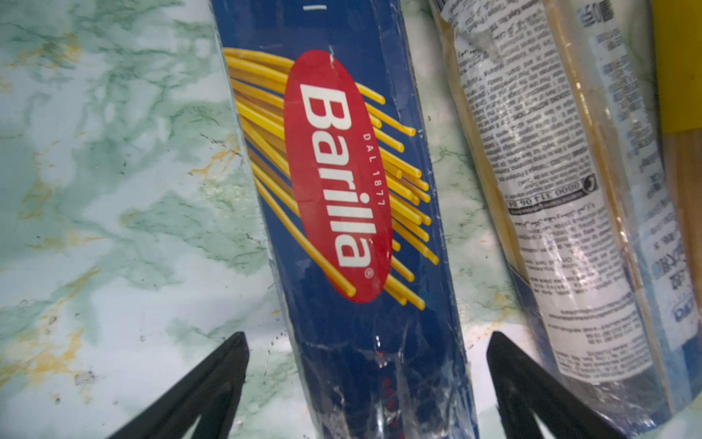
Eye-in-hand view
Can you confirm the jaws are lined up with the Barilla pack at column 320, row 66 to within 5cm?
Nope
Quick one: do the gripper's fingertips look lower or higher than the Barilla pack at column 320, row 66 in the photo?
Lower
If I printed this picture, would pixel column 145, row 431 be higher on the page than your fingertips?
Nope
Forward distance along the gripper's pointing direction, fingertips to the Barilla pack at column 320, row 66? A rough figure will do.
4cm
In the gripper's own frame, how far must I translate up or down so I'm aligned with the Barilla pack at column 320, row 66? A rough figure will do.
9cm up
